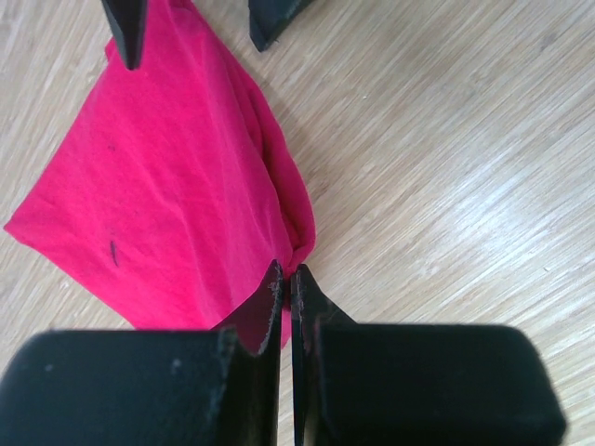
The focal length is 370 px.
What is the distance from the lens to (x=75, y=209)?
0.269 m

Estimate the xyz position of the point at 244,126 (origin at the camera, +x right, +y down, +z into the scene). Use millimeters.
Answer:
(-32, -57, 213)

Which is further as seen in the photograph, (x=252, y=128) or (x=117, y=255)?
(x=117, y=255)

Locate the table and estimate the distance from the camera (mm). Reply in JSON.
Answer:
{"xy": [446, 167], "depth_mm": 212}

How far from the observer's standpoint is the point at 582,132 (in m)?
0.188

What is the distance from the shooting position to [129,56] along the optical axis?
15.8cm

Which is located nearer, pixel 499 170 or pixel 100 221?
pixel 499 170

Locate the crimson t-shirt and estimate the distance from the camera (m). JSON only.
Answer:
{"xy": [167, 186], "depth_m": 0.247}

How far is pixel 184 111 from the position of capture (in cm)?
23.3

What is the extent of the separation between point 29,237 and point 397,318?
0.280 m

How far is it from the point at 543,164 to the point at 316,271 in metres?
0.149

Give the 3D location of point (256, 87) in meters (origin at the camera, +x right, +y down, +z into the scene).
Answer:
(-0.026, -0.085, 0.225)

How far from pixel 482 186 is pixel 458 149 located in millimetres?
25

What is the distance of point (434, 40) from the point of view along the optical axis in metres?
0.196

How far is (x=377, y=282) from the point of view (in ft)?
0.795

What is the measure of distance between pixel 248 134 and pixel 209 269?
0.099 m

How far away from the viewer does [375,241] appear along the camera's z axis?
23.6 centimetres

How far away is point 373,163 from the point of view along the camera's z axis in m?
0.223

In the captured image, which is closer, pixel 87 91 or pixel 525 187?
pixel 525 187
